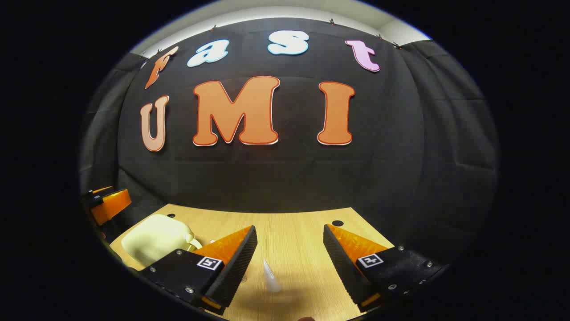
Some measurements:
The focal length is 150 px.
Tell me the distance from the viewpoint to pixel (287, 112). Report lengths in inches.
19.9

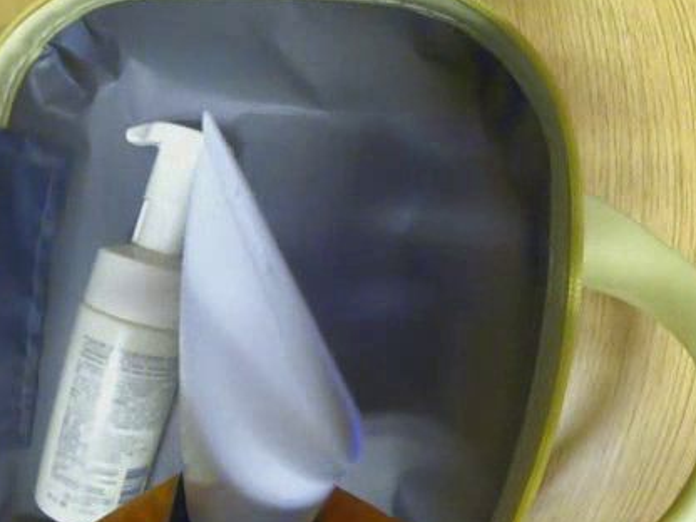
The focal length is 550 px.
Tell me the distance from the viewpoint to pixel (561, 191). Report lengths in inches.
5.3

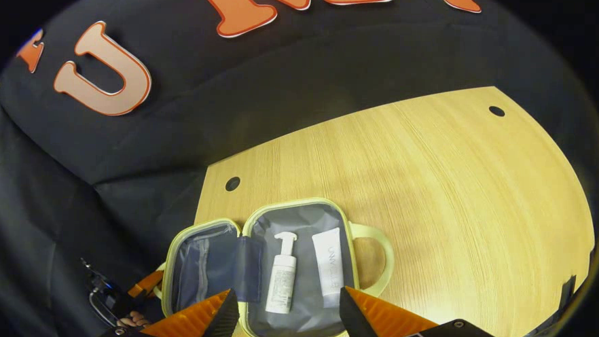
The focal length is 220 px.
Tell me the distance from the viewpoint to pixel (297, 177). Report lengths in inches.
22.3

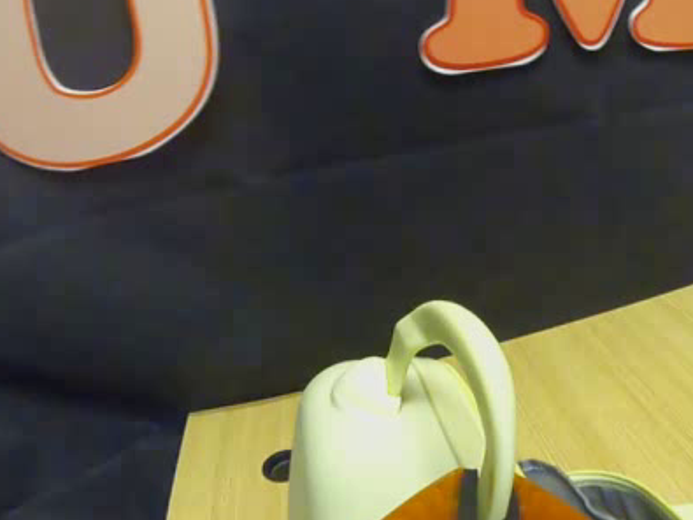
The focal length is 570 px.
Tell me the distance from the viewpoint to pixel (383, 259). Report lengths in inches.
21.1

